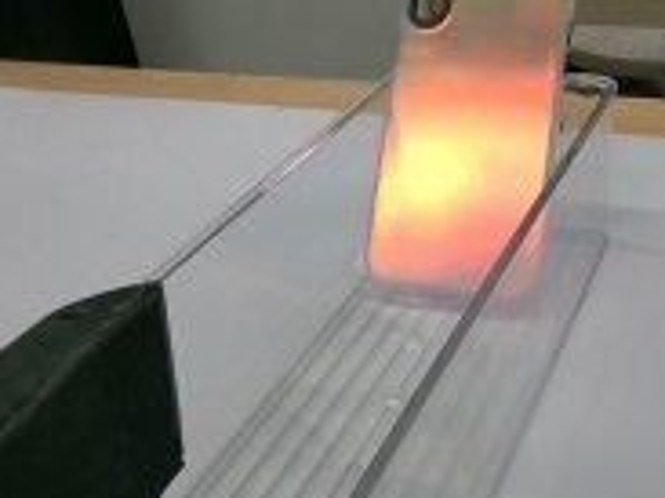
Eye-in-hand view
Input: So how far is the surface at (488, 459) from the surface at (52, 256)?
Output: 26.9 cm
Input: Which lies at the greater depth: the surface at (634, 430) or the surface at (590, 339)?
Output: the surface at (590, 339)
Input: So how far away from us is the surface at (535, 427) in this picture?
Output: 25.4 cm
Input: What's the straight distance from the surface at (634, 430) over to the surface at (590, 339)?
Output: 4.8 cm
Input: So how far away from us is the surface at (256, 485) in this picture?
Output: 25.8 cm
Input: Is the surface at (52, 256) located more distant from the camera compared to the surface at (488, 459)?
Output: yes
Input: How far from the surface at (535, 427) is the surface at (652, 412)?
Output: 3.9 cm
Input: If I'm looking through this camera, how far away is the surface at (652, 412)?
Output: 24.8 cm
